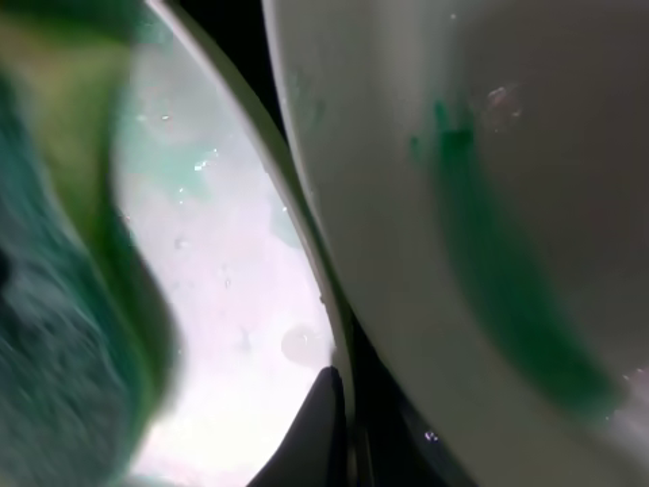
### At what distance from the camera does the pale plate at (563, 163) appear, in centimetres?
6.1 centimetres

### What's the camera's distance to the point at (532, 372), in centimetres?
7.4 centimetres

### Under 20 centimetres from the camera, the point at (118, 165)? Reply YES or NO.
YES

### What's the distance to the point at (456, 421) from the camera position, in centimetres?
7.6 centimetres

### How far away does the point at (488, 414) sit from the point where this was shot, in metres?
0.075 metres

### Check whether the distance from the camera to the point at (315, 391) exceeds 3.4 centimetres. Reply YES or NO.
YES

